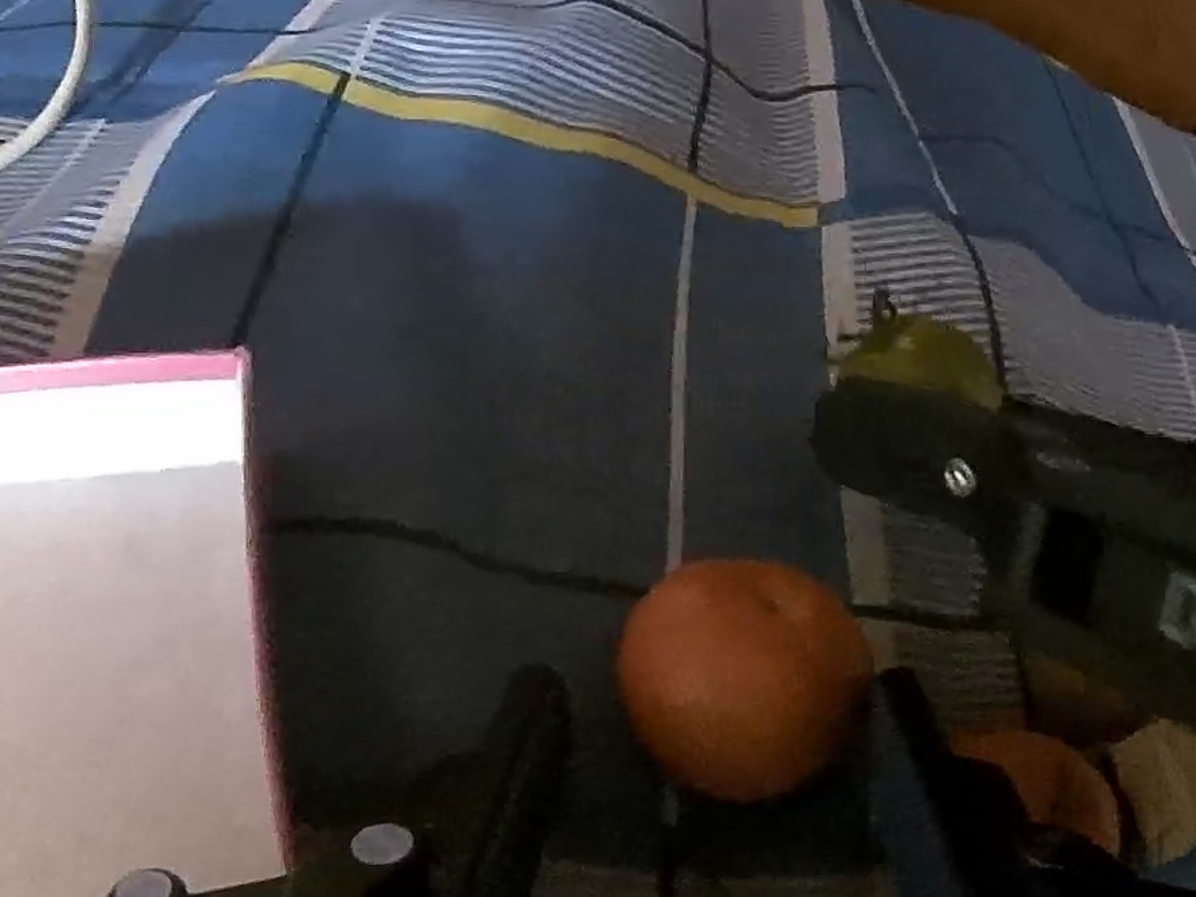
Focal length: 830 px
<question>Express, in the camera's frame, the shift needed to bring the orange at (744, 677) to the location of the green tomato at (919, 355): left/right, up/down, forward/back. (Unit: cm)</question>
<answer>Right: 3.3 cm, up: 5.0 cm, forward: 3.2 cm</answer>
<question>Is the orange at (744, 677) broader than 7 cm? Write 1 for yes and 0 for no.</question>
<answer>0</answer>
